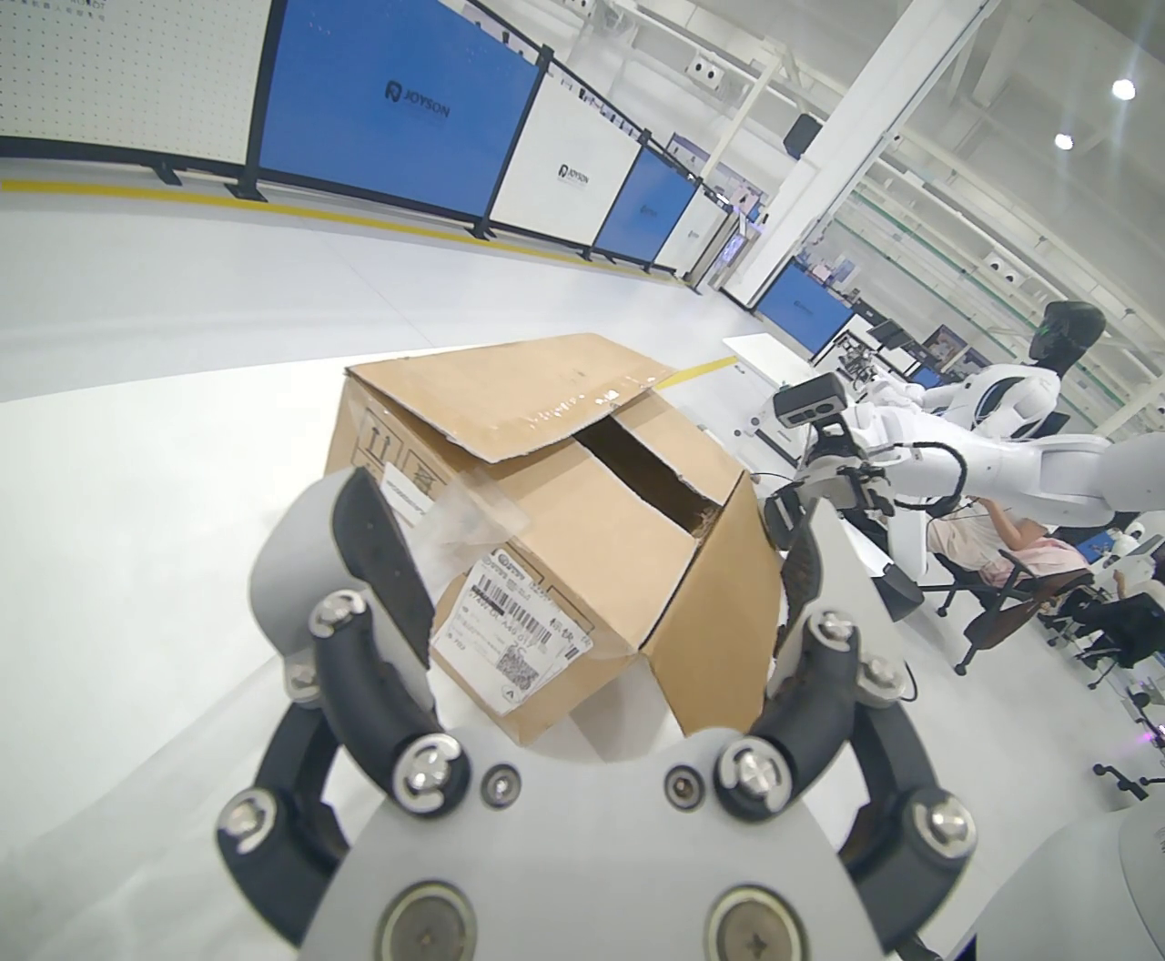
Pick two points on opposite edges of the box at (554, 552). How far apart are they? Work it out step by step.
Real size ≈ 29.9 cm
Endpoints: (540, 340), (566, 715)
Size in pixels = √((566 - 540)² + (715 - 340)²) = 376 px
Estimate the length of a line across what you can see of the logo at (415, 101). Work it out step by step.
Real size ≈ 32.2 cm
Endpoints: (386, 87), (447, 117)
Size in pixels = √((447 - 386)² + (117 - 87)²) = 68 px
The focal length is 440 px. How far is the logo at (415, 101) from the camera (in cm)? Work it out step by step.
Depth = focal length × real size / size in pixels = 440 × 32.2 / 68 = 208.4 cm
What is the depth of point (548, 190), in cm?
309.4
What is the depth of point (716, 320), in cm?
503.7
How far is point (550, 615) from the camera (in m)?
0.241
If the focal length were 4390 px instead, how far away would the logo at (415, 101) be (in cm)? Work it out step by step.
Depth = focal length × real size / size in pixels = 4390 × 32.2 / 68 = 2078.8 cm
